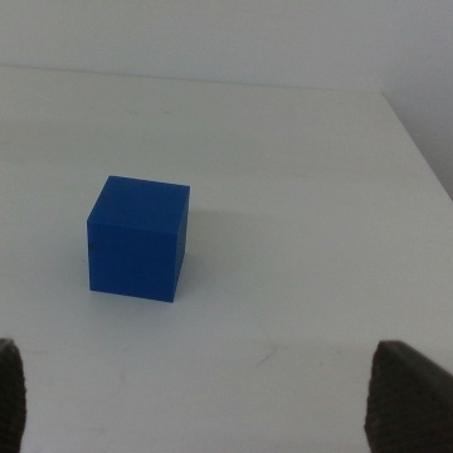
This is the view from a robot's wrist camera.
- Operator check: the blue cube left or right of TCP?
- Left.
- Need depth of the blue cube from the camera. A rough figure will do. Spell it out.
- Thirty centimetres.
